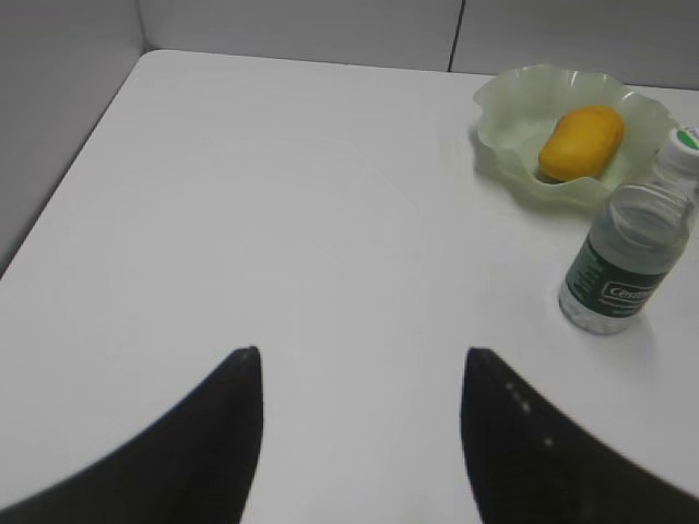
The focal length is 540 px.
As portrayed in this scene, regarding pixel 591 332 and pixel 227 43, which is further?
pixel 227 43

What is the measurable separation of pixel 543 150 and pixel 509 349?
0.232 meters

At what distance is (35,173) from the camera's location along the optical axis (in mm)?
481

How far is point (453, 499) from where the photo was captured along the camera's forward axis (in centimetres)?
33.9

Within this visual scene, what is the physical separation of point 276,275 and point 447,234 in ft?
0.536

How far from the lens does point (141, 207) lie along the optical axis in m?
0.501

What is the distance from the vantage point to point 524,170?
51.0 centimetres

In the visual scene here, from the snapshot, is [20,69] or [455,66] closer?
[20,69]

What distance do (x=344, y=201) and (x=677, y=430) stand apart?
0.325 metres

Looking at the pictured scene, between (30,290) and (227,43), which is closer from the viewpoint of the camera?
(30,290)

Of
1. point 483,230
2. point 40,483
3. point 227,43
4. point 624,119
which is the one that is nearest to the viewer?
point 40,483

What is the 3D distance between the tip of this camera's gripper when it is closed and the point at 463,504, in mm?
261

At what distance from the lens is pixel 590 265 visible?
396 mm

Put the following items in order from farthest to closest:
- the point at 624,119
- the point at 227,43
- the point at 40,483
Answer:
the point at 227,43, the point at 624,119, the point at 40,483

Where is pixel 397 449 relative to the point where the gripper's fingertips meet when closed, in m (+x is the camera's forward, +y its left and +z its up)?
(0.239, -0.029, -0.102)

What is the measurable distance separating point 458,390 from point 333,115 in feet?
1.173

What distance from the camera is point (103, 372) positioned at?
0.384m

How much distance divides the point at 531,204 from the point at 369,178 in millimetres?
163

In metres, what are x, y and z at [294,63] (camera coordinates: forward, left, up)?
(0.697, 0.071, 0.231)

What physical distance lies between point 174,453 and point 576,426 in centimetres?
6.2

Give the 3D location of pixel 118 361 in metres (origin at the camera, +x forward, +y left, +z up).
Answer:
(0.391, 0.167, -0.087)

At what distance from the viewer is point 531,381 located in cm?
39.9

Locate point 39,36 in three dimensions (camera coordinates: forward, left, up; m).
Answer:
(0.471, 0.269, 0.179)

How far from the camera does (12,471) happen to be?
335mm

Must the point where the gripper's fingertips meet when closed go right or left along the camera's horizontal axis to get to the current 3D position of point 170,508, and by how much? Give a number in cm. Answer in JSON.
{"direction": "left", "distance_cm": 2.4}

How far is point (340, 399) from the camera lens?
1.248 ft

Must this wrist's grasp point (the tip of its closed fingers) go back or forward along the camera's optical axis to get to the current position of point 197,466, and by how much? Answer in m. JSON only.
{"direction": "back", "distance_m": 0.043}
